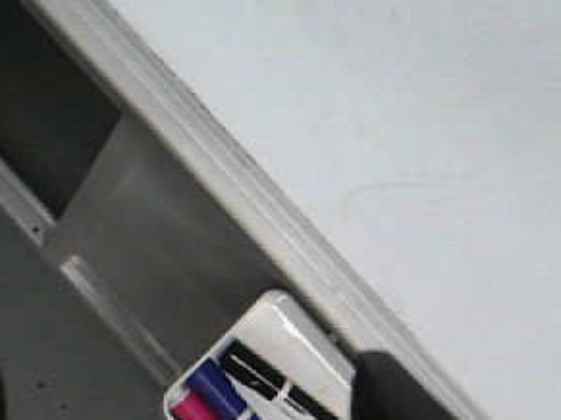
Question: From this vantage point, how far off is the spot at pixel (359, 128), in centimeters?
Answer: 30.4 cm.

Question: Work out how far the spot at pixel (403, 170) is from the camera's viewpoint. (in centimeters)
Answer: 30.5 cm.

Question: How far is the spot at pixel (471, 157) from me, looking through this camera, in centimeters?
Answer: 29.7 cm.

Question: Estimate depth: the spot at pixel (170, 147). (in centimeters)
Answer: 32.2 cm.

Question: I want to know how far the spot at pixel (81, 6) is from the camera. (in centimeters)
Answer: 31.6 cm.

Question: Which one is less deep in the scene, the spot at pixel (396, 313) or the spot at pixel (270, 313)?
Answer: The spot at pixel (396, 313).

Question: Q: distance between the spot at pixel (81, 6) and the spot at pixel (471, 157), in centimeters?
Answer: 13.8 cm.

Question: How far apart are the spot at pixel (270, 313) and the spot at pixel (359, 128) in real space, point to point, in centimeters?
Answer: 17.6 cm.

